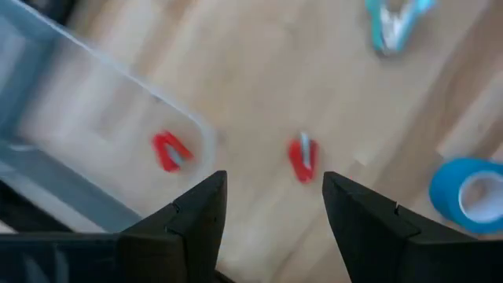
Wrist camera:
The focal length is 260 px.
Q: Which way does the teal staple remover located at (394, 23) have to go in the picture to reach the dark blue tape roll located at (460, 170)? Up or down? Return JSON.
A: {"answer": "down"}
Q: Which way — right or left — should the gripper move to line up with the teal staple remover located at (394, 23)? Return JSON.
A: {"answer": "right"}
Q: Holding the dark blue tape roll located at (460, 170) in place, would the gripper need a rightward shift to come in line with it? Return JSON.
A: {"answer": true}
